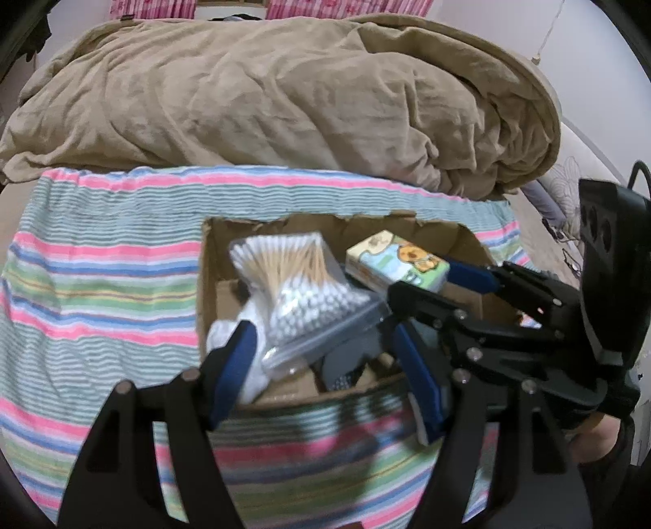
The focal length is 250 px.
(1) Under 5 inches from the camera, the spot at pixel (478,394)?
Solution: Yes.
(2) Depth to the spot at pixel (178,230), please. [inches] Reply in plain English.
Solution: Along the camera's viewing axis, the spot at pixel (178,230) is 8.1 inches out.
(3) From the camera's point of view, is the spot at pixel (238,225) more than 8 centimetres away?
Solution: Yes.
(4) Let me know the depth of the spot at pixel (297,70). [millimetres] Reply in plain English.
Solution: In this image, the depth of the spot at pixel (297,70) is roughly 250 millimetres.
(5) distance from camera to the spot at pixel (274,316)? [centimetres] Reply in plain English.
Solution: The z-distance from the camera to the spot at pixel (274,316) is 12.7 centimetres.
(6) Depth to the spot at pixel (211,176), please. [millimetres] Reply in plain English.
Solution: The spot at pixel (211,176) has a depth from the camera of 236 millimetres.
